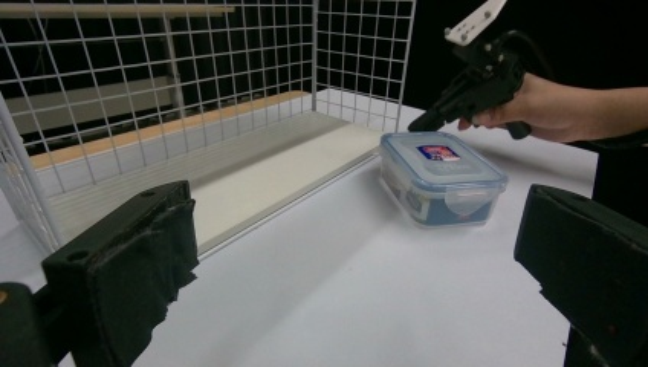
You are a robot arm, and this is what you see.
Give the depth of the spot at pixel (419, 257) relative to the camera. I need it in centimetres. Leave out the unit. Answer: 27.8
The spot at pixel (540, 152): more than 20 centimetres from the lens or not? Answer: Yes
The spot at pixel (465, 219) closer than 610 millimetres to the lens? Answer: Yes
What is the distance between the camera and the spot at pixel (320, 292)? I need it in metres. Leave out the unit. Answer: 0.242
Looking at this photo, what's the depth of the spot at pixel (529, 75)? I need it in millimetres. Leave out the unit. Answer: 377
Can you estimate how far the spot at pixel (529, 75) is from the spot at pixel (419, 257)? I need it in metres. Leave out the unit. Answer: 0.261
